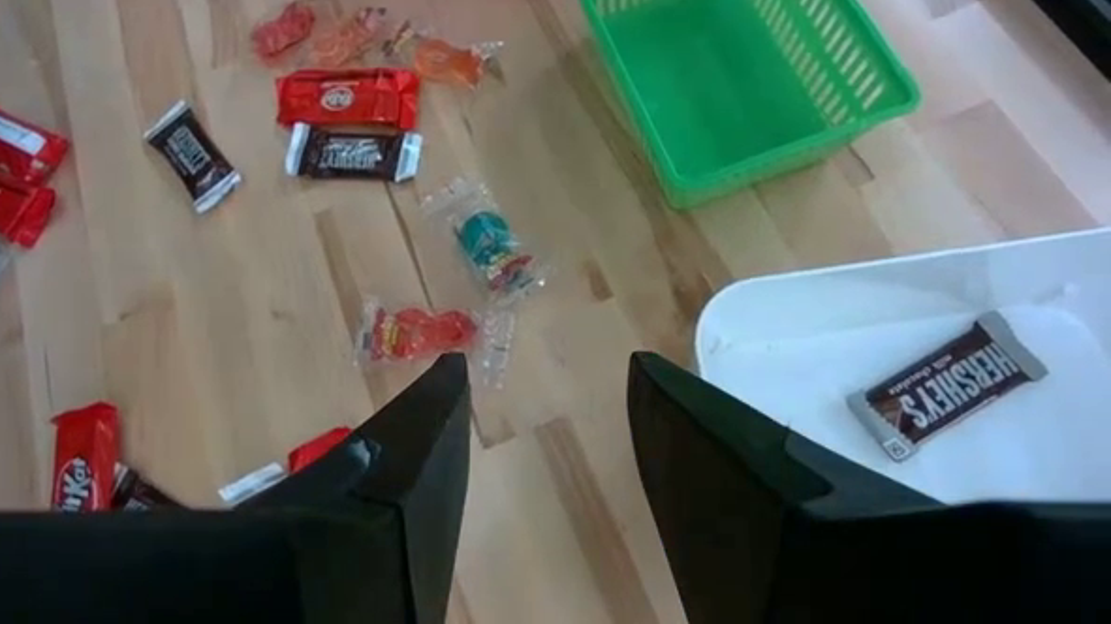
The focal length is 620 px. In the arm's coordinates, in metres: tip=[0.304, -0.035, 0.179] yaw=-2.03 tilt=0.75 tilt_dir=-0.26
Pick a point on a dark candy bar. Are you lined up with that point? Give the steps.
Dark candy bar: at (984, 363)
Where the gripper would land if lowered straight down: (602, 468)
Error right in the picture ≈ 0.165 m
Error up in the picture ≈ 0.041 m
Picture right, in the arm's axes = (cos(yaw), sin(yaw)) = (cos(-2.03), sin(-2.03)) = (-0.443, -0.896)
Picture up, in the arm's axes = (-sin(yaw), cos(yaw)) = (0.896, -0.443)
Move = error right × picture right + error up × picture up = 0.165 × (-0.443, -0.896) + 0.041 × (0.896, -0.443) = (-0.036, -0.166) m
Goal = tip + move = (0.304, -0.035) + (-0.036, -0.166) = (0.268, -0.201) m
Length of the move = √((-0.036)² + (-0.166)²) = 0.170 m
Lined up (within 0.02 m)? 0.170 ≥ 0.02, so no
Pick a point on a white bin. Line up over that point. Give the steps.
White bin: at (807, 333)
Where the gripper would land if lowered straight down: (602, 468)
Error right in the picture ≈ 0.096 m
Error up in the picture ≈ 0.059 m
Picture right, in the arm's axes = (cos(yaw), sin(yaw)) = (cos(-2.03), sin(-2.03)) = (-0.443, -0.896)
Picture up, in the arm's axes = (-sin(yaw), cos(yaw)) = (0.896, -0.443)
Move = error right × picture right + error up × picture up = 0.096 × (-0.443, -0.896) + 0.059 × (0.896, -0.443) = (0.010, -0.112) m
Goal = tip + move = (0.304, -0.035) + (0.010, -0.112) = (0.314, -0.147) m
Length of the move = √(0.010² + (-0.112)²) = 0.112 m
Lined up to begin with (within 0.02 m)? 0.112 ≥ 0.02, so no
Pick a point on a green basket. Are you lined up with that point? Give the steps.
Green basket: at (758, 70)
Where the gripper would land if lowered straight down: (602, 468)
Error right in the picture ≈ 0.093 m
Error up in the picture ≈ 0.204 m
Picture right, in the arm's axes = (cos(yaw), sin(yaw)) = (cos(-2.03), sin(-2.03)) = (-0.443, -0.896)
Picture up, in the arm's axes = (-sin(yaw), cos(yaw)) = (0.896, -0.443)
Move = error right × picture right + error up × picture up = 0.093 × (-0.443, -0.896) + 0.204 × (0.896, -0.443) = (0.142, -0.174) m
Goal = tip + move = (0.304, -0.035) + (0.142, -0.174) = (0.446, -0.209) m
Length of the move = √(0.142² + (-0.174)²) = 0.225 m
Lined up (within 0.02 m)? 0.225 ≥ 0.02, so no
